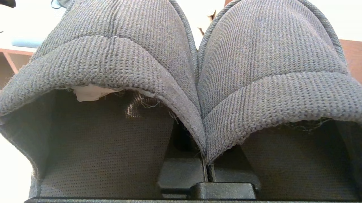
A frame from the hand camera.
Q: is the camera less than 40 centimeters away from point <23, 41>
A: no
